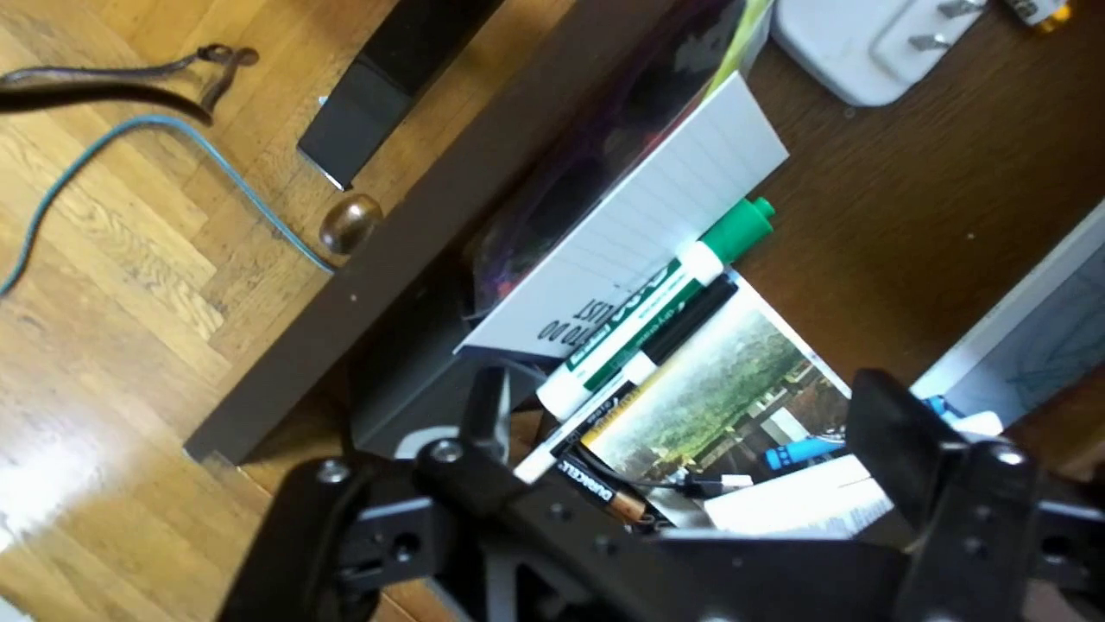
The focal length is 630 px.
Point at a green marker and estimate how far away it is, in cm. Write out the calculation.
Position in the image: (742, 227)
Edge pixels: (545, 406), (768, 202)
Span in pixels = sqrt((768 - 545)^2 + (406 - 202)^2) = 302 px
Actual span ≈ 12.0 cm
Distance from the camera = focal length * actual span / span in pixels = 630 * 12.0 / 302 = 25.0 cm
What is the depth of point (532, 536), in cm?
8.6
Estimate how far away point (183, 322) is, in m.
0.922
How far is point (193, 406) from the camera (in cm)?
96.2
